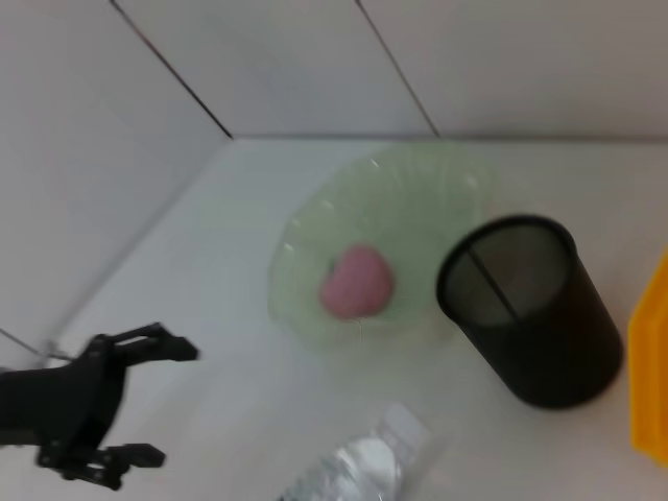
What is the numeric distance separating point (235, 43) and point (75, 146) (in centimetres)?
27.3

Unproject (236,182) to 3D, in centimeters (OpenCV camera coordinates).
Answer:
(-14.3, -9.6, 86.4)

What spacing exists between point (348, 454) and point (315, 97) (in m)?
0.437

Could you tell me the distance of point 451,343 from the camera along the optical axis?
480 millimetres

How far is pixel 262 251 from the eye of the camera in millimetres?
714

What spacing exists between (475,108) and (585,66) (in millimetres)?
127

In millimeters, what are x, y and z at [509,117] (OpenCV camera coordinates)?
(155, -124, 584)

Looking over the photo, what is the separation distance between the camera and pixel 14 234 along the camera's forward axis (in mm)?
821

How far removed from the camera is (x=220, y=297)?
69.7cm

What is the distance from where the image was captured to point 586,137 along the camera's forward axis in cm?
54.9

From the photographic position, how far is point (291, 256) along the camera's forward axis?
0.597m

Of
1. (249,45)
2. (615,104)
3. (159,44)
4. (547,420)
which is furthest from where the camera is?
(159,44)

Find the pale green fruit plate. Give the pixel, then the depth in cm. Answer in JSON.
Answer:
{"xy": [438, 192], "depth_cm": 57.7}

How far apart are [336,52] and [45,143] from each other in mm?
421

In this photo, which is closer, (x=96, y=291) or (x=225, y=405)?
(x=225, y=405)

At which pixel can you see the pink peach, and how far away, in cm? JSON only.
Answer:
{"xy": [357, 283], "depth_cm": 52.1}

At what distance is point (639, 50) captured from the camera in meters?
0.450

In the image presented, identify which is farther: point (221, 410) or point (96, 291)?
point (96, 291)

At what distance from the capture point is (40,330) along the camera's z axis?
0.864 meters
